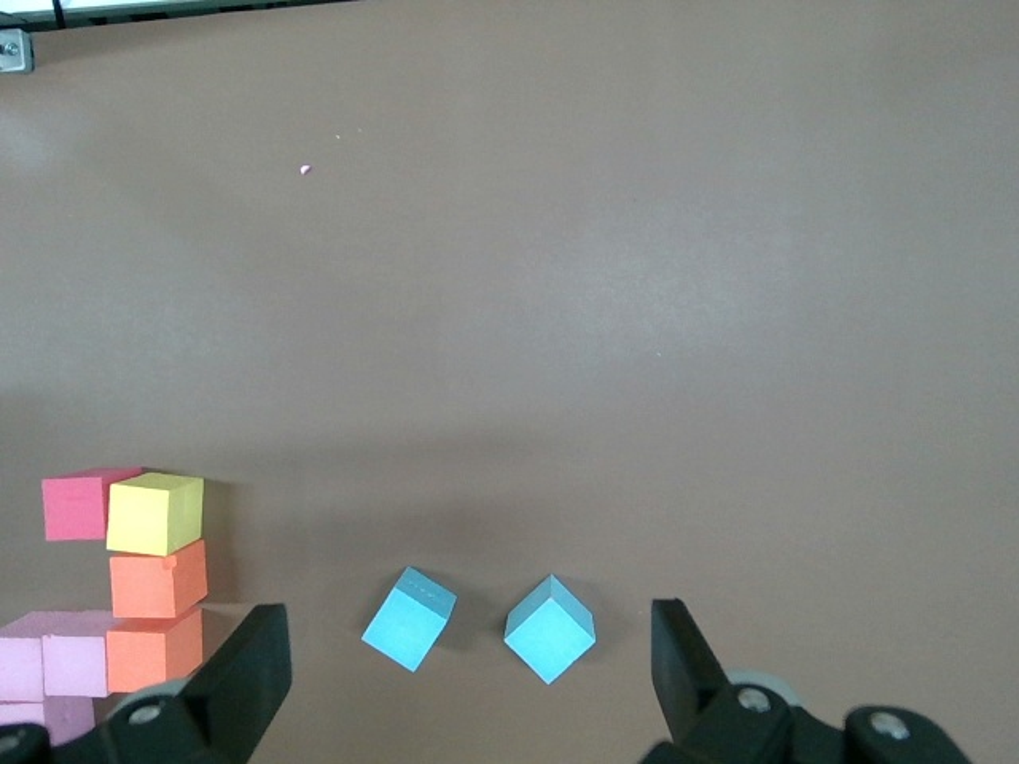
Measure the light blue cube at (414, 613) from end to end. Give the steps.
Real size ≈ 7.9 cm
Edge pixels: (387, 656), (434, 582)
Size in the image = √((434 - 387)² + (656 - 582)²) = 88 px
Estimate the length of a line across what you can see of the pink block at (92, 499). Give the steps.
Real size ≈ 6.5 cm
Edge pixels: (91, 470), (94, 538)
Size in the image = √((94 - 91)² + (538 - 470)²) = 68 px
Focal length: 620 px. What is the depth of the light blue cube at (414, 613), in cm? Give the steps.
Distance from the camera = focal length × real size / size in the image = 620 × 7.9 / 88 = 55.7 cm
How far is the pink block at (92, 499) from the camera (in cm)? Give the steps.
Distance from the camera = focal length × real size / size in the image = 620 × 6.5 / 68 = 59.3 cm
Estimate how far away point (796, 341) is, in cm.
58.8
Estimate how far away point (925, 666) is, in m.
0.596
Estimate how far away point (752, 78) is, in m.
0.579
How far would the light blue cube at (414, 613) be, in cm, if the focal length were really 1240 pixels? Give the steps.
Distance from the camera = focal length × real size / size in the image = 1240 × 7.9 / 88 = 111.3 cm
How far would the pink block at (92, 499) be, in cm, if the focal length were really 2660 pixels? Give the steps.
Distance from the camera = focal length × real size / size in the image = 2660 × 6.5 / 68 = 254.3 cm
